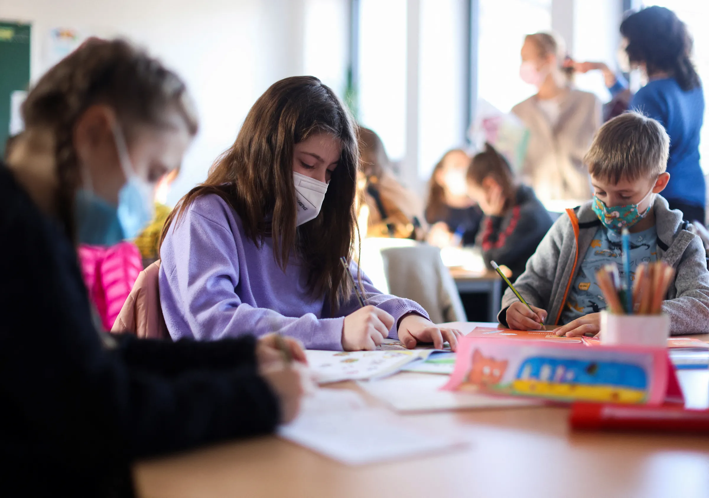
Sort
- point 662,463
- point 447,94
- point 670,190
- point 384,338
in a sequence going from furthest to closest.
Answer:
point 447,94, point 670,190, point 384,338, point 662,463

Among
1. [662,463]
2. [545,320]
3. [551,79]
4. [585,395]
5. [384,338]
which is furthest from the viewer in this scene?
[551,79]

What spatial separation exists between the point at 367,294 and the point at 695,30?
2.76 metres

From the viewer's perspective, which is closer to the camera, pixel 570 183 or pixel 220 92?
pixel 570 183

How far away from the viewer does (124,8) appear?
5.95 metres

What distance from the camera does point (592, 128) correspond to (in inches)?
133

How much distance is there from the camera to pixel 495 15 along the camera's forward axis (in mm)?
5156

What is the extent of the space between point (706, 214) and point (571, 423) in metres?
2.47

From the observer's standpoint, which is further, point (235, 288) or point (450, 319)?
point (450, 319)

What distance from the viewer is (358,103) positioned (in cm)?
571

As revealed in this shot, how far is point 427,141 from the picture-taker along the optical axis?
18.7 ft

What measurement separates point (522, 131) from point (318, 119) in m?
2.41

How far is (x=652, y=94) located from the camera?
7.74 ft

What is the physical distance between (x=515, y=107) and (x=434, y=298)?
4.90ft

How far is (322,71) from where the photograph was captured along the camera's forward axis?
269 inches

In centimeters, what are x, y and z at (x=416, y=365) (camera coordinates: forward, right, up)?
(100, 9, -17)

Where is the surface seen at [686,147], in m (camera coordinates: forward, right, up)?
(2.35, 1.14, 0.35)

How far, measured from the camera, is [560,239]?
5.92 ft

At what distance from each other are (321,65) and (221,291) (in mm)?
5930

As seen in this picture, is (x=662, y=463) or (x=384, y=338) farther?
(x=384, y=338)

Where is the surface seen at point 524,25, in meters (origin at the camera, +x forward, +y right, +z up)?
(4.86, 1.21, 1.59)

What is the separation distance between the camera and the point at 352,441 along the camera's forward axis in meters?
0.61

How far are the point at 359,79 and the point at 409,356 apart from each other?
5.87 metres
